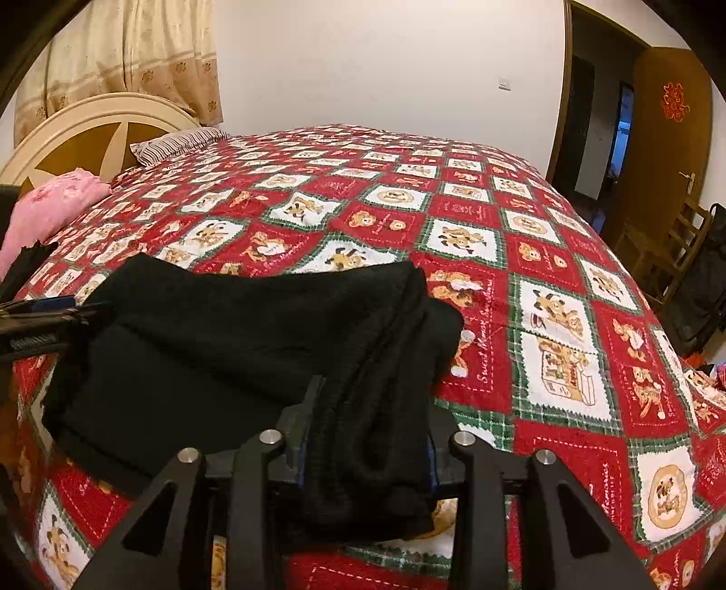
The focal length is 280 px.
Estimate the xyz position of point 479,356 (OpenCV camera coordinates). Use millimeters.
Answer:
(72, 28, 166)

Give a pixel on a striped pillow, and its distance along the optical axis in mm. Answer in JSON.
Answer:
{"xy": [182, 141], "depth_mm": 1040}

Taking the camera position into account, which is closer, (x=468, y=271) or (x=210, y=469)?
(x=210, y=469)

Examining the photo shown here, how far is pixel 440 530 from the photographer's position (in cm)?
9.2

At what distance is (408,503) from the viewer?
0.227ft

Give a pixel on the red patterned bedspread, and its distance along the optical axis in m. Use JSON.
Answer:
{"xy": [536, 254], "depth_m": 0.266}

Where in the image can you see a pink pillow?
(50,204)

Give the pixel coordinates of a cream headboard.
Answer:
(82, 132)

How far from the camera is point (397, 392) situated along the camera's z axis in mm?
102

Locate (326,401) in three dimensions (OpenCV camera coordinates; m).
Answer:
(-0.014, 0.031, 0.093)

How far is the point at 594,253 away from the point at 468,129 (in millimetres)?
1798

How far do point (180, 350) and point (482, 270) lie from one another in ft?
0.812

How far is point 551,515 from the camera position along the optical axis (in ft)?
0.134

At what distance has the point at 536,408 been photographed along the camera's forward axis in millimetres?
136

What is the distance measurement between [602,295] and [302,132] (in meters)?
1.251

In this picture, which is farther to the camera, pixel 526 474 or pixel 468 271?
pixel 468 271

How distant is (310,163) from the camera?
0.538 m

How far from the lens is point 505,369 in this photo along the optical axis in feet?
0.520

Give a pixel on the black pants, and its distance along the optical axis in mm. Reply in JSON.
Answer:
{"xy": [236, 336], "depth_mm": 150}

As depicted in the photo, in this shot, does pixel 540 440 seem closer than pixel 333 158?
Yes

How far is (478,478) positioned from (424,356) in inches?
2.65

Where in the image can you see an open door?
(667,136)

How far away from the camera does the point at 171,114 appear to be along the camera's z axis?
3.523 ft
